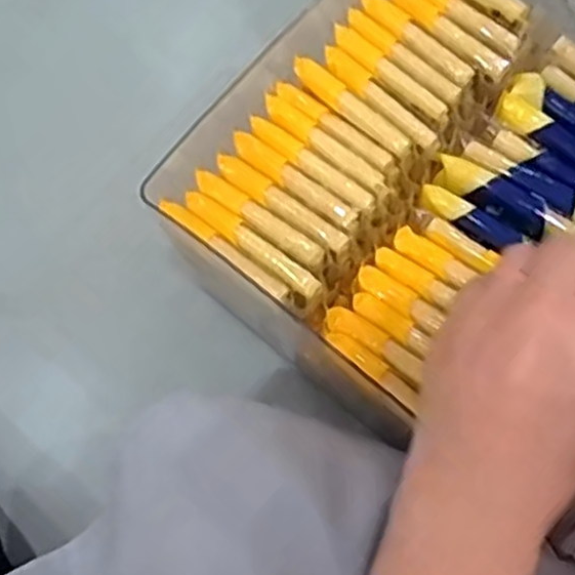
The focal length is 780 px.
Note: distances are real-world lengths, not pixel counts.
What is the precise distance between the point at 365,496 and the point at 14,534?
26.8 cm

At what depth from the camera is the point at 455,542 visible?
27.8 centimetres

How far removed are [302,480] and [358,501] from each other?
0.099 feet

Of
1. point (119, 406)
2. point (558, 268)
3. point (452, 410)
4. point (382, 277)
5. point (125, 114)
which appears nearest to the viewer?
point (452, 410)

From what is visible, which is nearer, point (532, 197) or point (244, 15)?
point (532, 197)

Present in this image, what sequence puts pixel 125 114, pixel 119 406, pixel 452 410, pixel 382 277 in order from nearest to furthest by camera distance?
pixel 452 410
pixel 382 277
pixel 119 406
pixel 125 114

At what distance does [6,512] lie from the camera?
1.745 feet

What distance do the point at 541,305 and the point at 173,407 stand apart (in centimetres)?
20.3

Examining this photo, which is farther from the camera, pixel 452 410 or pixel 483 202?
pixel 483 202

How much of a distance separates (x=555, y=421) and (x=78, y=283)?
1.261ft

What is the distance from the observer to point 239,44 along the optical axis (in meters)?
0.63

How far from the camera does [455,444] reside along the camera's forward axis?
294 millimetres

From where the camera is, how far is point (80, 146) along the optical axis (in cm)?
61.6

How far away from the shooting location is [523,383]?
300mm

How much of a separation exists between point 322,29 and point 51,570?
352mm

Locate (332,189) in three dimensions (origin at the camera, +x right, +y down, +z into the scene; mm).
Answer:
(26, -56, 446)

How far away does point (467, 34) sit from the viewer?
1.565ft

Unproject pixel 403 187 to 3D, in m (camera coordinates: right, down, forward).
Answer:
(0.066, -0.057, 0.445)

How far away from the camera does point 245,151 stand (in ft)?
1.48

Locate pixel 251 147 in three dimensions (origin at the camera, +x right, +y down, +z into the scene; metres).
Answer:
(-0.021, -0.082, 0.451)

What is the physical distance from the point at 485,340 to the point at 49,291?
0.37 m

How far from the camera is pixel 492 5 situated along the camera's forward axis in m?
0.48

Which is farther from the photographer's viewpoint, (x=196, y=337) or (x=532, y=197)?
(x=196, y=337)
